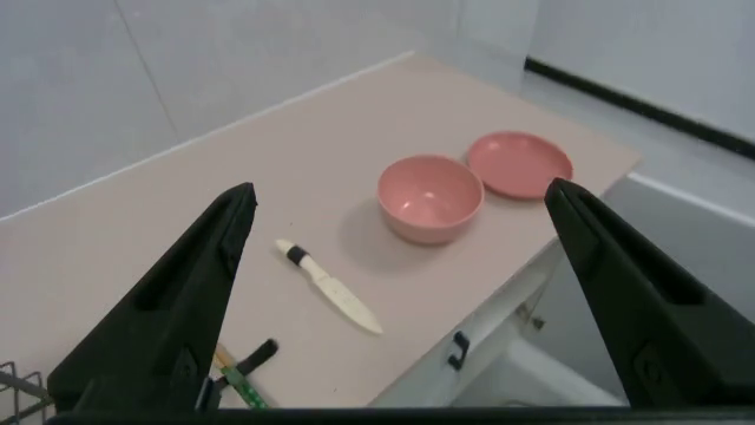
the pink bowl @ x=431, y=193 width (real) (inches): 6
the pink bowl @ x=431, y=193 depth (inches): 24
